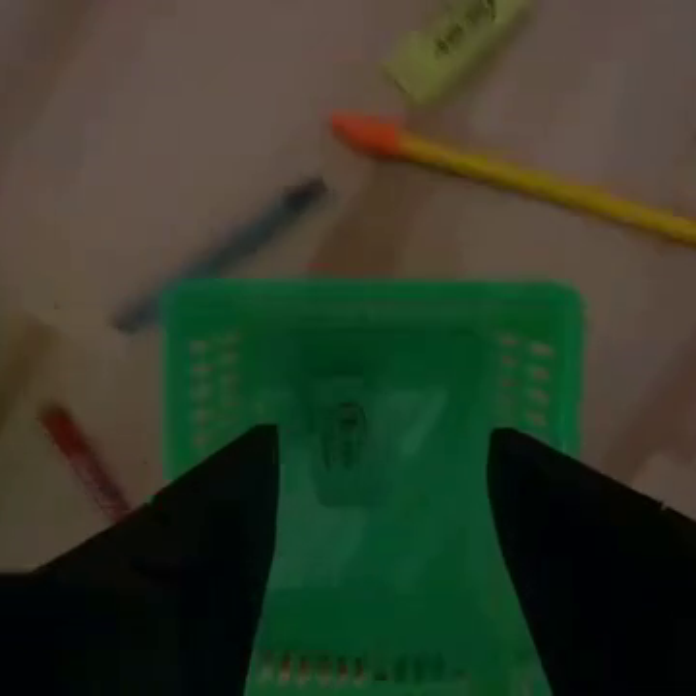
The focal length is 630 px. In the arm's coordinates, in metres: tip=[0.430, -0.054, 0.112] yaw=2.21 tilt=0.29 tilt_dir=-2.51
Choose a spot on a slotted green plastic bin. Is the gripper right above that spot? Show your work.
Slotted green plastic bin: pixel (385, 368)
Spot straight below the gripper: (365, 388)
Offset right in the picture ≈ 0.007 m
Offset up in the picture ≈ 0.007 m
Picture right, in the arm's axes = (cos(yaw), sin(yaw)) = (cos(2.21), sin(2.21)) = (-0.597, 0.803)
Picture up, in the arm's axes = (-sin(yaw), cos(yaw)) = (-0.803, -0.597)
Move = offset right · picture right + offset up · picture up = 0.007 · (-0.597, 0.803) + 0.007 · (-0.803, -0.597) = (-0.010, 0.001) m
New position = tip + move = (0.430, -0.054) + (-0.010, 0.001) = (0.420, -0.053) m
Distance to move = √((-0.010)² + 0.001²) = 0.010 m
Lined up (within 0.02 m)? 0.010 < 0.02, so yes
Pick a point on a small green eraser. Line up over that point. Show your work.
Small green eraser: pixel (437, 55)
Spot straight below the gripper: (365, 388)
Offset right in the picture ≈ 0.023 m
Offset up in the picture ≈ 0.114 m
Picture right, in the arm's axes = (cos(yaw), sin(yaw)) = (cos(2.21), sin(2.21)) = (-0.597, 0.803)
Picture up, in the arm's axes = (-sin(yaw), cos(yaw)) = (-0.803, -0.597)
Move = offset right · picture right + offset up · picture up = 0.023 · (-0.597, 0.803) + 0.114 · (-0.803, -0.597) = (-0.105, -0.050) m
New position = tip + move = (0.430, -0.054) + (-0.105, -0.050) = (0.325, -0.104) m
Distance to move = √((-0.105)² + (-0.050)²) = 0.116 m
Already lined up (within 0.02 m)? 0.116 ≥ 0.02, so no
